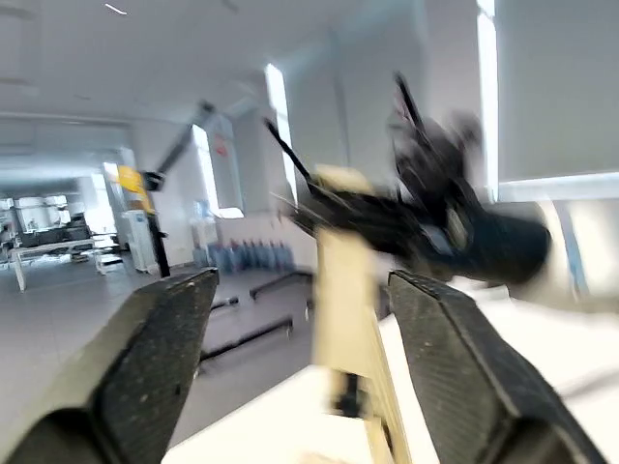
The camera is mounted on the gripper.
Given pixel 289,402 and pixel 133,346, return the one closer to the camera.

The nearer one is pixel 133,346.

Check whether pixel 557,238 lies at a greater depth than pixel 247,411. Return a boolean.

False

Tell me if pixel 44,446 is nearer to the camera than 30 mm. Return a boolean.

False

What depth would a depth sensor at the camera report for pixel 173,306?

Close to 70 mm.

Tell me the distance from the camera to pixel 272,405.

Roughly 515 mm.

